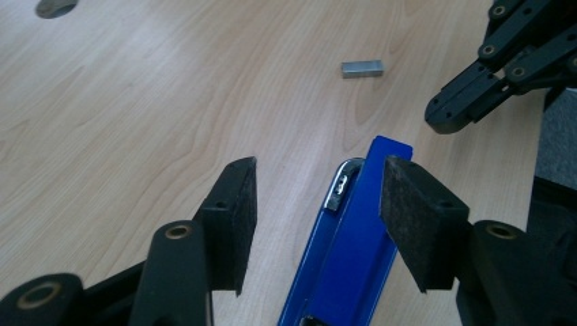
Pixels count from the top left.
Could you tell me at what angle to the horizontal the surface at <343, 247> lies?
16 deg

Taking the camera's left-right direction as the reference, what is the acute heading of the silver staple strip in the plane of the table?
6 deg

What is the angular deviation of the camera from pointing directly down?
26 deg

